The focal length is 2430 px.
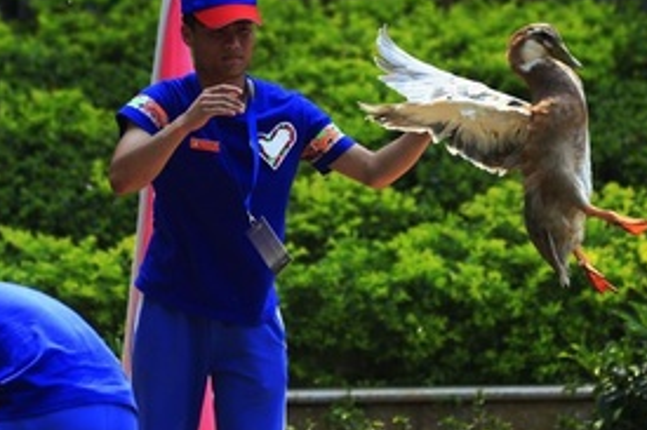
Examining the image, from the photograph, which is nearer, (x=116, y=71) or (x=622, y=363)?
(x=622, y=363)

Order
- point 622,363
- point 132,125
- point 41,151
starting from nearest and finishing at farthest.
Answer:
point 132,125 → point 622,363 → point 41,151

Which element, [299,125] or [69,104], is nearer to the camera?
[299,125]

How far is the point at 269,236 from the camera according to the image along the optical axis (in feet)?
23.8

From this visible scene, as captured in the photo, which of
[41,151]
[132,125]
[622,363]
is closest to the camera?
[132,125]

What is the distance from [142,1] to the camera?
13739 millimetres

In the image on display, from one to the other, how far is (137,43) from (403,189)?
80.7 inches

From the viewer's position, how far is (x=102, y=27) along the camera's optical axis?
44.1ft

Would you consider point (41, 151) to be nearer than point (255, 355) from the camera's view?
No

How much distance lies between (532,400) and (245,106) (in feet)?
9.93

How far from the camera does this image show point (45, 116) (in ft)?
40.7

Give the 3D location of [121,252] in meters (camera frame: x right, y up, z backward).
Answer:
(-0.91, -0.17, -10.96)

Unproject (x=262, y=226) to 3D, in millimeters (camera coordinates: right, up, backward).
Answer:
(-183, -35, -7267)

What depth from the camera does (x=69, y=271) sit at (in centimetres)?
1077

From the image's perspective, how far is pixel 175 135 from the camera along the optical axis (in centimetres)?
703

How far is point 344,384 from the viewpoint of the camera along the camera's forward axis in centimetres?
1048

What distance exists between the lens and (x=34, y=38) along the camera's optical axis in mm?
13387

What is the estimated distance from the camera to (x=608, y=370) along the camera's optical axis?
366 inches

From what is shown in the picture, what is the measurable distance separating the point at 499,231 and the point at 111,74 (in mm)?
2678

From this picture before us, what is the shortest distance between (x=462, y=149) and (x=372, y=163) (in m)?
0.42

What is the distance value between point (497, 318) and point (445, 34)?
3.15 meters

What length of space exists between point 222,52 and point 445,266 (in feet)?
12.0

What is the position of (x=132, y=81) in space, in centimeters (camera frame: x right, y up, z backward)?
(-102, 72, -1294)
